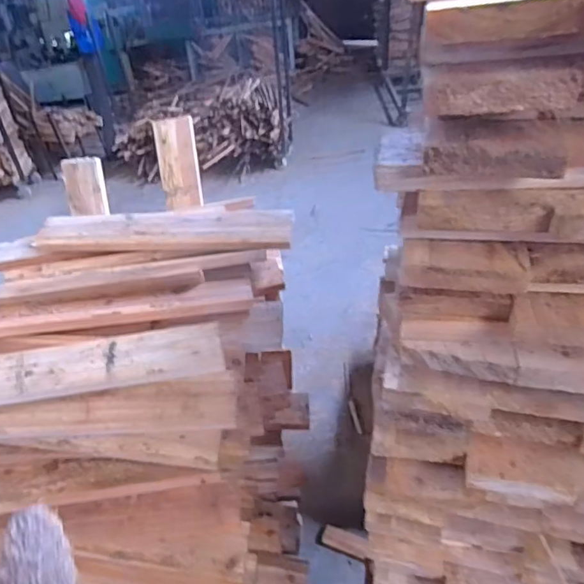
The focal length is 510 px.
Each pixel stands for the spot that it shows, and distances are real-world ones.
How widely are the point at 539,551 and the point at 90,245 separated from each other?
825 mm

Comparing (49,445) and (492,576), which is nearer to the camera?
(492,576)

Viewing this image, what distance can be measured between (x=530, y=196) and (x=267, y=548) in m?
0.774

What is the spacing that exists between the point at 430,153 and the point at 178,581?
653mm

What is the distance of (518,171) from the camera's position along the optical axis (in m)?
0.339

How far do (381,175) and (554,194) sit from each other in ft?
0.368

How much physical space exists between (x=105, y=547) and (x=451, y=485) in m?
0.498

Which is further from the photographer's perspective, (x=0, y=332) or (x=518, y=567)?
(x=0, y=332)

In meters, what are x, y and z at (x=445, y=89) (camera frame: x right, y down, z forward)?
(0.088, -0.119, 0.328)

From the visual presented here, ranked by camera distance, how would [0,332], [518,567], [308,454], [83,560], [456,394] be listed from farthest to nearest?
1. [308,454]
2. [0,332]
3. [83,560]
4. [518,567]
5. [456,394]

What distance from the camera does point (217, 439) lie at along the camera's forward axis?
0.690 meters

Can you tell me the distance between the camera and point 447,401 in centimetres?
42.6

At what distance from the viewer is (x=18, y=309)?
79.6 cm

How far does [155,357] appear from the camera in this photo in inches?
28.65

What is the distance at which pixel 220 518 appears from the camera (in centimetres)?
69.6

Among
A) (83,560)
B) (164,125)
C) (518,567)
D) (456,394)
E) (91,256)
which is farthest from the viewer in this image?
(164,125)

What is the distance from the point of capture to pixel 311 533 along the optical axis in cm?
172.5

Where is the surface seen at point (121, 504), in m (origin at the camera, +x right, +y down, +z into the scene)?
(-0.251, 0.311, 0.697)

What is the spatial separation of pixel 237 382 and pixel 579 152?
0.519 m

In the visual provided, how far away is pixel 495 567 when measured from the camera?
0.577 meters

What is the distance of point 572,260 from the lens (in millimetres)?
368

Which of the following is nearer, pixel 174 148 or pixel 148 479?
pixel 148 479

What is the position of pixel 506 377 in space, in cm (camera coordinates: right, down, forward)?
(15.7, 6.6, 40.1)
